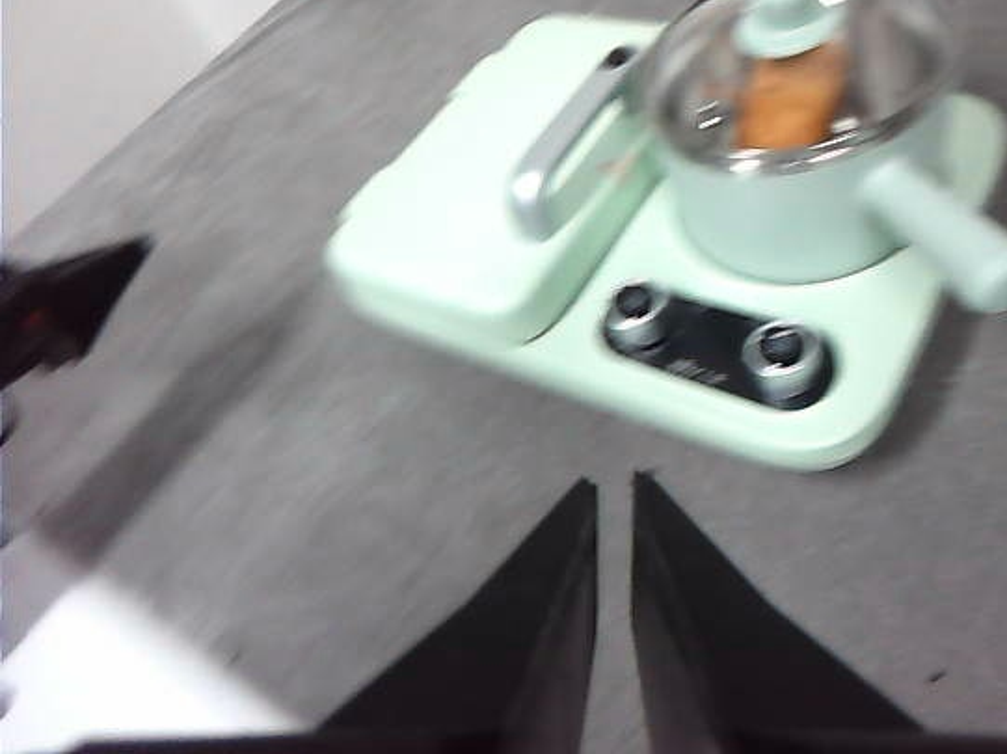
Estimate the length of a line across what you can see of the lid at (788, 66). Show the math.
Physical size ≈ 15.0 cm
Edge pixels: (656, 122), (947, 1)
Size in the image = √((947 - 656)² + (122 - 1)²) = 315 px
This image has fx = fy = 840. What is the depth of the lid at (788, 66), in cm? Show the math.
Distance from the camera = focal length · physical size / size in the image = 840 · 15.0 / 315 = 40.0 cm
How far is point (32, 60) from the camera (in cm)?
126.8
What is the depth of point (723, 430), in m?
0.41
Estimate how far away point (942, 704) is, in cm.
35.7
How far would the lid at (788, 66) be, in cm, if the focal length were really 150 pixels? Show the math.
Distance from the camera = focal length · physical size / size in the image = 150 · 15.0 / 315 = 7.1 cm
